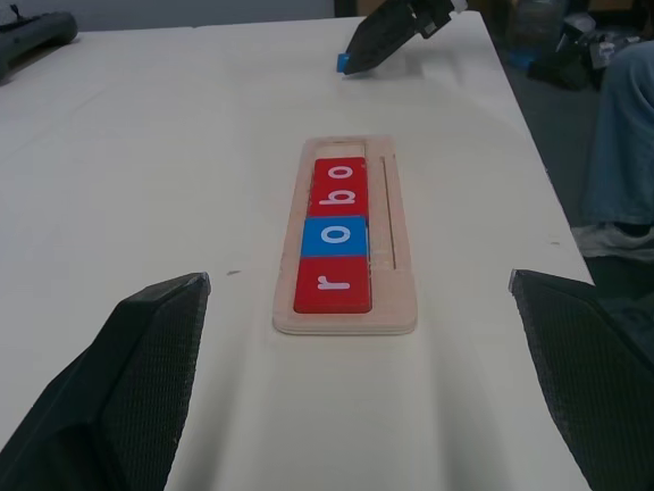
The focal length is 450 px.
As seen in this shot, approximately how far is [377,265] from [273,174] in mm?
105

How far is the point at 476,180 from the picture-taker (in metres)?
0.26

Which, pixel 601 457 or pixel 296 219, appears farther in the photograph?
pixel 296 219

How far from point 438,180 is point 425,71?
6.76 inches

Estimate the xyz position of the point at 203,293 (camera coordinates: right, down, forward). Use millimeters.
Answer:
(-28, 11, 102)

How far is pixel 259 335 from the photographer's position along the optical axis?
17.8 cm

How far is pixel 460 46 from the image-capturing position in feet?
1.42

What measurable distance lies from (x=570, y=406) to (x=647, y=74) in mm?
1115

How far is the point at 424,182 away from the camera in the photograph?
25.6 cm

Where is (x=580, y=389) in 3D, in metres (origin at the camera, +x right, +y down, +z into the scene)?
(0.045, 0.025, 0.077)

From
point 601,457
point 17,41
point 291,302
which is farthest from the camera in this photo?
point 17,41

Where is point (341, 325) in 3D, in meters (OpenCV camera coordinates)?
(0.006, 0.032, 0.175)

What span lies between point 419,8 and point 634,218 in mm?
973

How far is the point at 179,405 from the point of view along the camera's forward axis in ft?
0.27

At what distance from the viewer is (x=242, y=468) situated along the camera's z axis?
0.453ft

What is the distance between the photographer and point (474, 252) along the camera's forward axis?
0.21 metres

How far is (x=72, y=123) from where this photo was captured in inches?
13.90

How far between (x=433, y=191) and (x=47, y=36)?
1.698 ft

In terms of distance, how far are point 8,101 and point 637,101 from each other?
1.11 meters

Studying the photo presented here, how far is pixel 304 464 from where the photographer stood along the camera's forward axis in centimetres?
13.8

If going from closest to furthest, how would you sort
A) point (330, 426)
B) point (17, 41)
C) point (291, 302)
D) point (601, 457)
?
point (601, 457), point (330, 426), point (291, 302), point (17, 41)

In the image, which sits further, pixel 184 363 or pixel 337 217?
pixel 337 217

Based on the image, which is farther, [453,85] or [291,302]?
[453,85]
